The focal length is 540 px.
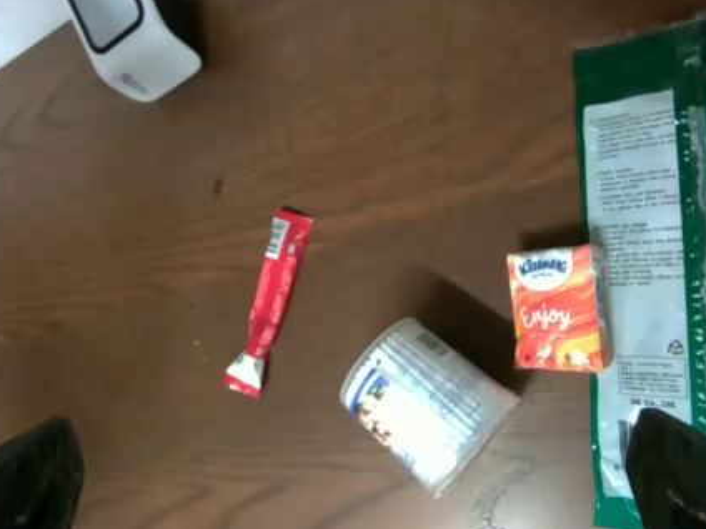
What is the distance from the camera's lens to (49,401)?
586 millimetres

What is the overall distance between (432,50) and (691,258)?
0.229m

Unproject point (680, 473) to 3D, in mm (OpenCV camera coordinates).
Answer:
(49, 31, 81)

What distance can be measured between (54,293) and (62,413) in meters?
0.132

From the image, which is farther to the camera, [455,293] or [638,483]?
[455,293]

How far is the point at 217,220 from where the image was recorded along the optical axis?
0.493 metres

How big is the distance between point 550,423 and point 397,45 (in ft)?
0.976

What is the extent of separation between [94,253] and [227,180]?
0.190 m

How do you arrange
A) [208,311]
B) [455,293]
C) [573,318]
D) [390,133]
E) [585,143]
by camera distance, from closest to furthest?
[573,318] → [585,143] → [455,293] → [390,133] → [208,311]

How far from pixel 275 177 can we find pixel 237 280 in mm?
97

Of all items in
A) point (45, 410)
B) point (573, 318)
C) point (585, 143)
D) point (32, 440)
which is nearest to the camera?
point (32, 440)

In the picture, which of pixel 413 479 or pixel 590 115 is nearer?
pixel 590 115

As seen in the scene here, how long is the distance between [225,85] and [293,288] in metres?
0.206

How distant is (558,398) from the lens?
348 millimetres

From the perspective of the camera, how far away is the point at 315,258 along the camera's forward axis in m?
0.441

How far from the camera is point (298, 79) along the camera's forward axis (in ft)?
1.518

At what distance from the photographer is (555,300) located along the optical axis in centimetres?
31.9

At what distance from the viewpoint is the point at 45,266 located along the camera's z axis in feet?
1.992

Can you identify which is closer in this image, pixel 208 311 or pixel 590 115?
pixel 590 115

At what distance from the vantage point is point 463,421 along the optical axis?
0.303 meters

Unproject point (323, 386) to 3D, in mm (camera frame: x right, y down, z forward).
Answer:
(-23, 97, 429)

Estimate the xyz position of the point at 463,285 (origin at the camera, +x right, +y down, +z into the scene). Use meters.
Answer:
(0.078, 0.015, 0.383)

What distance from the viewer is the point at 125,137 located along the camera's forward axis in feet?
1.838
